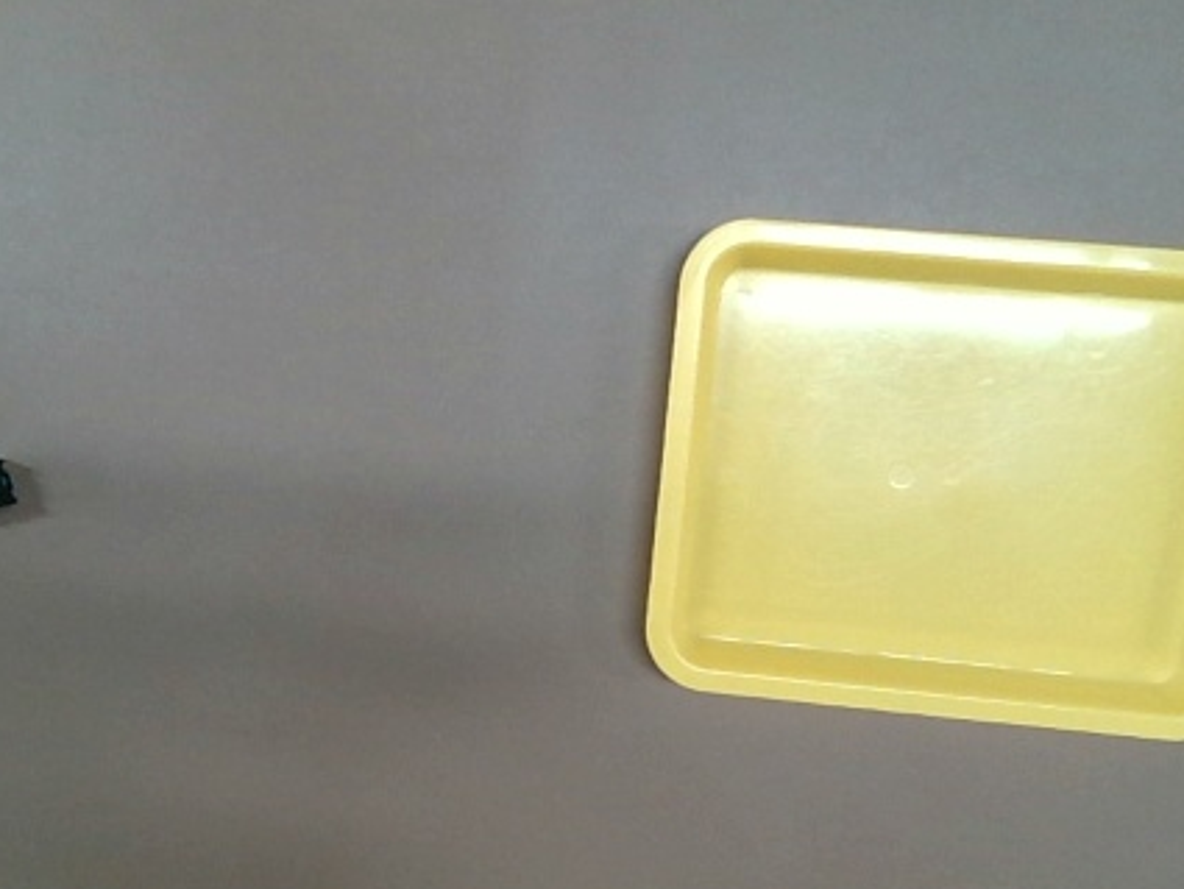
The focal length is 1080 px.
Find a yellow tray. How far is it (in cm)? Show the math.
Location: (976, 472)
Edges: (960, 715), (1007, 241)
Size in pixels = √((1007 − 960)² + (715 − 241)²) = 476 px
True size ≈ 26.2 cm
Distance = focal length × true size ÷ size in pixels = 1080 × 26.2 ÷ 476 = 59.4 cm
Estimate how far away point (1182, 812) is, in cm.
63.3
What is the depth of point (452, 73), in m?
0.604
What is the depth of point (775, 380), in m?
0.616
